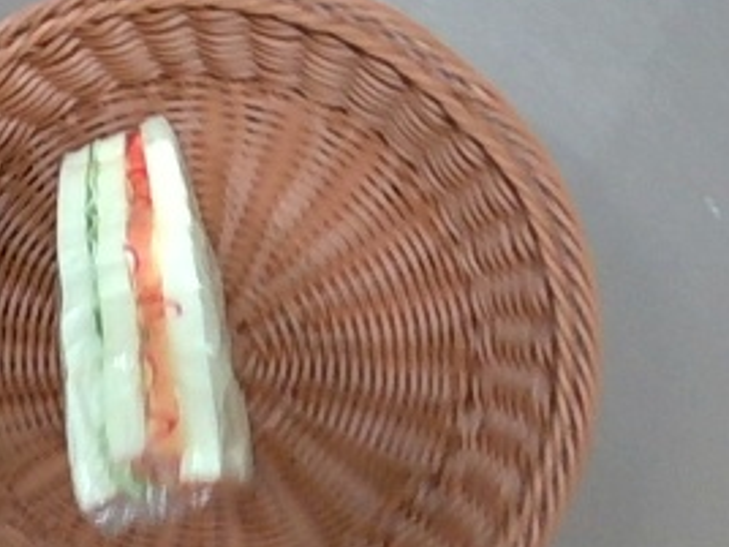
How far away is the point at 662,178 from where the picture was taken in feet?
1.47

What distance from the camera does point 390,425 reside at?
0.44m

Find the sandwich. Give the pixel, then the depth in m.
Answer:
(150, 319), 0.343 m

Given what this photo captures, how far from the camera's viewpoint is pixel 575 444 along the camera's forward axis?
0.41 metres

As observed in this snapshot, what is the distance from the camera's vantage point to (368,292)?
0.43 meters

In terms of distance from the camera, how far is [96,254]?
0.36m

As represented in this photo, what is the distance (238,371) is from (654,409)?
17.6 cm

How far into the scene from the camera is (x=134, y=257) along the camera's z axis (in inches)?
14.04

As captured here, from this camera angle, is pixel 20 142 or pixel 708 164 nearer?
pixel 20 142

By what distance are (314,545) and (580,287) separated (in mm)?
155

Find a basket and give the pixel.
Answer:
(442, 336)

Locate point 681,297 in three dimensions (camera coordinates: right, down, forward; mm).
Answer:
(126, 11, 458)

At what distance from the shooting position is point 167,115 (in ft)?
1.35

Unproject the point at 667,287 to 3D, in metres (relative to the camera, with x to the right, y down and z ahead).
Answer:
(0.121, 0.006, 0.457)

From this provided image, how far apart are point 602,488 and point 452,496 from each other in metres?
0.07

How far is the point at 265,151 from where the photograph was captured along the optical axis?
1.370 feet

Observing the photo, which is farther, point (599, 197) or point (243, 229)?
point (599, 197)

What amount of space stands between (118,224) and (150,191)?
0.055 feet

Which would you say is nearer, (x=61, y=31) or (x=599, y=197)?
(x=61, y=31)
